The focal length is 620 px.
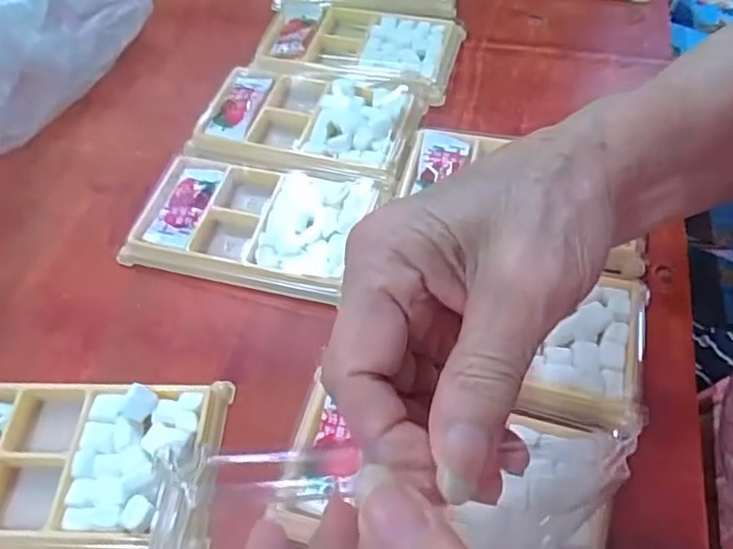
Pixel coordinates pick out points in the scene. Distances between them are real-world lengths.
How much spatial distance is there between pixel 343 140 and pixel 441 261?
22.2 centimetres

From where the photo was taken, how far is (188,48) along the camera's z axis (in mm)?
445

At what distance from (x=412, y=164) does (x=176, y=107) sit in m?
0.16

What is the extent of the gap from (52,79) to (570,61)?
34.9 cm

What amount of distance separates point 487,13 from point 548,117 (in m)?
0.11

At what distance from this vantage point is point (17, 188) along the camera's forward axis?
0.38 meters

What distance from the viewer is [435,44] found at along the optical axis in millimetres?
422

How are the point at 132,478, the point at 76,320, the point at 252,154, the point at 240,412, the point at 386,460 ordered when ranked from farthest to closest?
1. the point at 252,154
2. the point at 76,320
3. the point at 240,412
4. the point at 132,478
5. the point at 386,460

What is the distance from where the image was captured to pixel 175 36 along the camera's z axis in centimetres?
45.2

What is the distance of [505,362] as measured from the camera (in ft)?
0.53

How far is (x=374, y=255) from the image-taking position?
0.556 ft

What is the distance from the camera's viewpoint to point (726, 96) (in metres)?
0.23

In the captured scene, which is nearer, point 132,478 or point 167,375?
point 132,478

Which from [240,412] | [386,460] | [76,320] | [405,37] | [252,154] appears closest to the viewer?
[386,460]

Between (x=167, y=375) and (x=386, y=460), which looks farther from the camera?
(x=167, y=375)

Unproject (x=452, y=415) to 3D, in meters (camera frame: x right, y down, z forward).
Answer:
(0.023, 0.037, 0.163)

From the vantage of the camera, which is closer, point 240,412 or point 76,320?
point 240,412

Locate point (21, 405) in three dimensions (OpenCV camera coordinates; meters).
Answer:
(-0.162, 0.062, 0.293)

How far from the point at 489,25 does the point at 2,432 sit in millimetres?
398

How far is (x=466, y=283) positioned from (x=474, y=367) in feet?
0.08

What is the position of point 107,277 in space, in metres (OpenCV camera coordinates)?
(-0.144, 0.002, 0.345)

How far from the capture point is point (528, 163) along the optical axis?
177 millimetres

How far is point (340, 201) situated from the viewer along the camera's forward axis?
1.148ft
